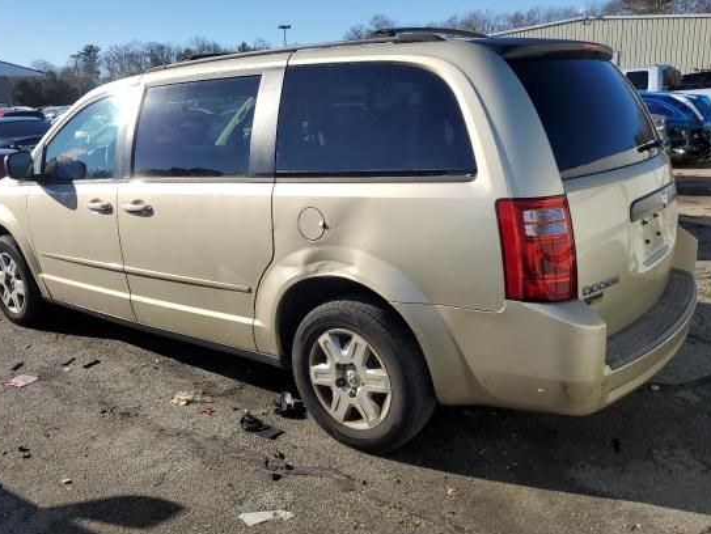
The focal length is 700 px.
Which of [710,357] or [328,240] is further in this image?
[710,357]

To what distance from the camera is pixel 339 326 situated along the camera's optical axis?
3.33 metres

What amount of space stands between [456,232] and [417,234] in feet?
0.60

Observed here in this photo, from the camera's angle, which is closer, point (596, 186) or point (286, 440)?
point (596, 186)

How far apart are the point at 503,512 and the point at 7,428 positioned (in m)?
2.74

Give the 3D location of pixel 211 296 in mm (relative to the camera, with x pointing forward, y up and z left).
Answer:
(3892, -165, 807)

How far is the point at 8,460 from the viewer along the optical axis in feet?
11.6

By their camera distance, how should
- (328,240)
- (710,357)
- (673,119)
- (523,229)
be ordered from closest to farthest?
(523,229) → (328,240) → (710,357) → (673,119)

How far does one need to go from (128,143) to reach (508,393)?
2729 millimetres

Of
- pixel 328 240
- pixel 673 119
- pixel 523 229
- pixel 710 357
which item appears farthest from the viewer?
pixel 673 119

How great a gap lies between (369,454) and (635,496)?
3.99ft

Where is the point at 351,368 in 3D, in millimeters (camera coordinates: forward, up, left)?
(3387, -490, 20)

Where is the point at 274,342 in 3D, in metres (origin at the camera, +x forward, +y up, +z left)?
(3.70, -0.40, 0.43)

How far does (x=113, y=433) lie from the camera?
3792mm

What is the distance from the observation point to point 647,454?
3.39m

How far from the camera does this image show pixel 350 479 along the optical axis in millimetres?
3280

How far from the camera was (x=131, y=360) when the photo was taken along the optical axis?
4.85 m

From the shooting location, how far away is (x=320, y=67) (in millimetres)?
3440

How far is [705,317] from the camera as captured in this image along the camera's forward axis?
5.22m

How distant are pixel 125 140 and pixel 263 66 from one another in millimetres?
1153

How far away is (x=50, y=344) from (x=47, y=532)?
2.55 metres

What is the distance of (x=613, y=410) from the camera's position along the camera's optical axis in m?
3.80

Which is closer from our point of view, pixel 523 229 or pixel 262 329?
pixel 523 229
